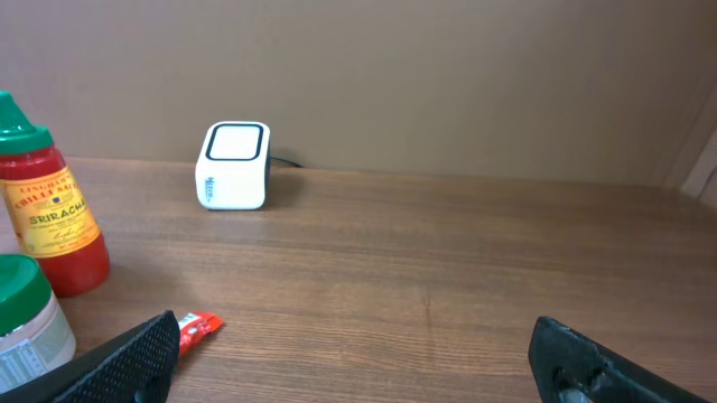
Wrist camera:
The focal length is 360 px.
Relative to the gripper, how far over to the left or right is the white scanner @ [232, 163]? -> Left 16.3 cm
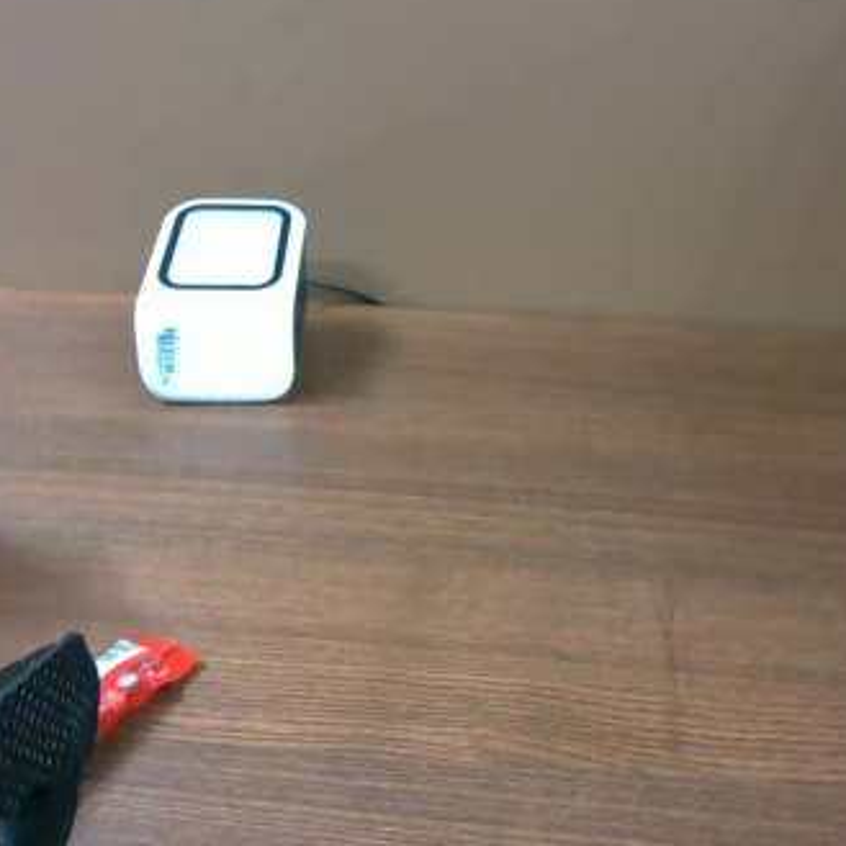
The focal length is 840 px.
Relative to the gripper, how far over to the left or right is the thin red packet @ [145, 664]? -> Left 13.2 cm
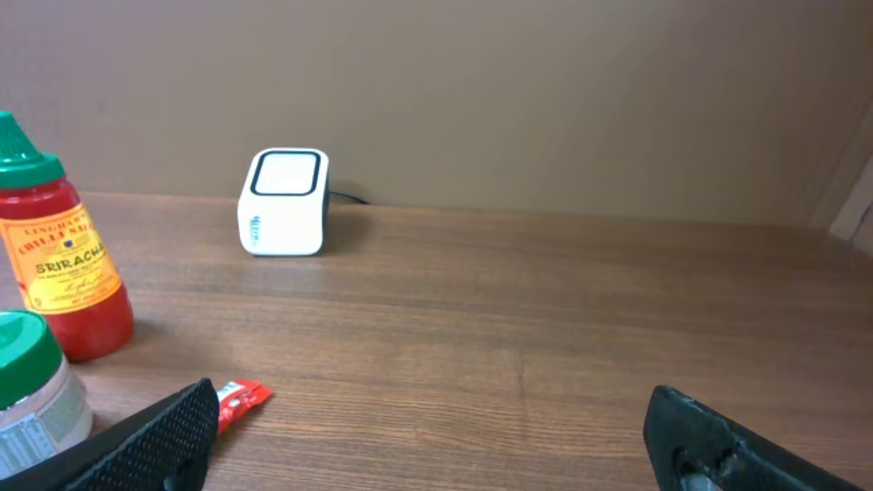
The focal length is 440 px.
Relative to the gripper, how far over to the left or right is the white scanner @ [283, 198]? -> Left 16.3 cm
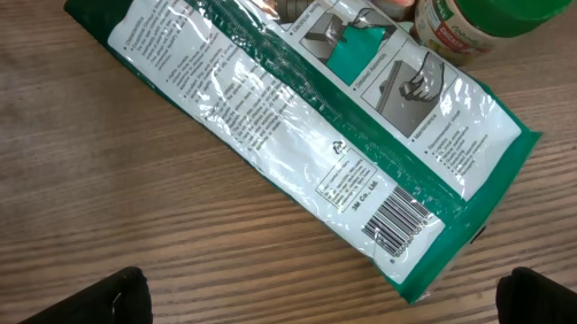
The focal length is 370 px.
Relative to the gripper, how far over to the left or right is the barcode @ [395, 223]? -> Right 4.1 cm
